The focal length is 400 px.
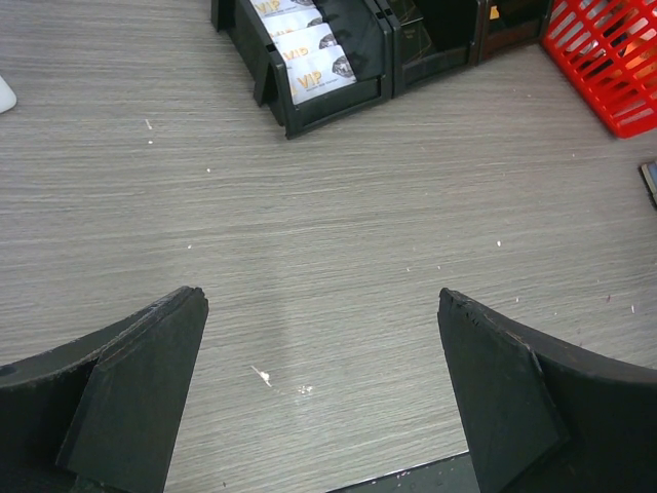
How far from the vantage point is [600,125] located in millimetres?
510

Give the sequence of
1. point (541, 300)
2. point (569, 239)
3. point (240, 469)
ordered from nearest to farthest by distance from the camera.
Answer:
point (240, 469) < point (541, 300) < point (569, 239)

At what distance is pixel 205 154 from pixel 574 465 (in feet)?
1.16

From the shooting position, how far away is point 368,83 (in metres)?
0.38

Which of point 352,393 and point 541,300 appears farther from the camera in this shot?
point 541,300

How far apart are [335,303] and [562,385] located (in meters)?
0.30

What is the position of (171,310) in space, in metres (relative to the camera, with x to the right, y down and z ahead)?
(-0.048, 0.019, 0.121)

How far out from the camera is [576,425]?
0.223 ft

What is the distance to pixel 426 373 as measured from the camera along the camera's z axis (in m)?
0.37

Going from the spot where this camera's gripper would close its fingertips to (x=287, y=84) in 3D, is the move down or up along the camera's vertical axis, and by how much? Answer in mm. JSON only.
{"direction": "up", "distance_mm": 152}

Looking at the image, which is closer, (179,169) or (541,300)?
(179,169)

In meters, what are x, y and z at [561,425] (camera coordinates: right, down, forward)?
(0.042, 0.032, 0.073)

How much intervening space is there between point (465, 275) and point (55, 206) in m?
0.37

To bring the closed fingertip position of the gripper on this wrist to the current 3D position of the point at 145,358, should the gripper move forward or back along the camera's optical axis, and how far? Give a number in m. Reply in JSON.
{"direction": "back", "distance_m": 0.049}

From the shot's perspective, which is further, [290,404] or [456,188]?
[456,188]

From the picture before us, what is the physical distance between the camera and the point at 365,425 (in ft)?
1.14

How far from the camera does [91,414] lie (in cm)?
7.7

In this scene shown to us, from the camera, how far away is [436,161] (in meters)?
0.43

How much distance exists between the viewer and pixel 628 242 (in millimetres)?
476

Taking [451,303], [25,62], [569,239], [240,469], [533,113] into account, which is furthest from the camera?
[533,113]

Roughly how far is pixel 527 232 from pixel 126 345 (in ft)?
1.43

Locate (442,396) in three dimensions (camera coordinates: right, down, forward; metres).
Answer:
(0.105, 0.137, 0.371)

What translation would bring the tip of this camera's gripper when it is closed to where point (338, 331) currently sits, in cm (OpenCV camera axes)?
(1.1, 5.5, 21.0)

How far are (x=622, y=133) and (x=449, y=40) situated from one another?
0.840 ft

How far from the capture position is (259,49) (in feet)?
1.09

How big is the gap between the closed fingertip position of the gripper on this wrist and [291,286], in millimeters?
211

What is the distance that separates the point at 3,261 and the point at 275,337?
216 mm
